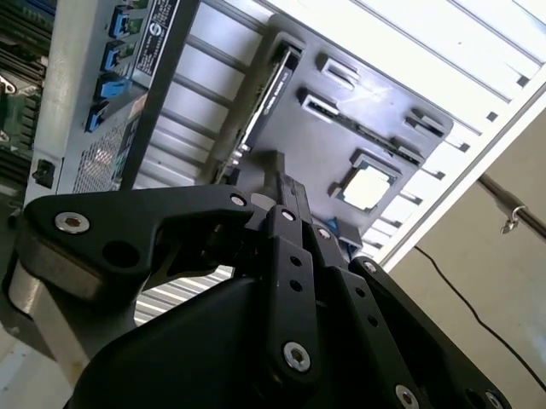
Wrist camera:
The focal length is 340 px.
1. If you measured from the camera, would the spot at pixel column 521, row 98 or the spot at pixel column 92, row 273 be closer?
The spot at pixel column 92, row 273
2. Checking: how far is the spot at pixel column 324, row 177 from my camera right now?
About 386 millimetres
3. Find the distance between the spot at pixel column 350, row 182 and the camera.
About 373 millimetres
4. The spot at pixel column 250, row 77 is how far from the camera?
About 331 millimetres
